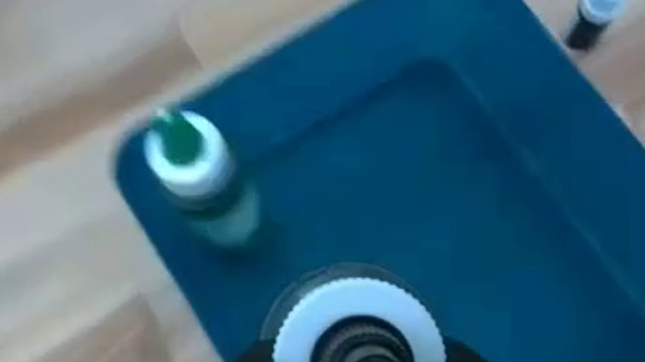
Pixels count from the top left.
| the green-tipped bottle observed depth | 21.2 centimetres |
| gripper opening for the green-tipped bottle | 2.8 centimetres |
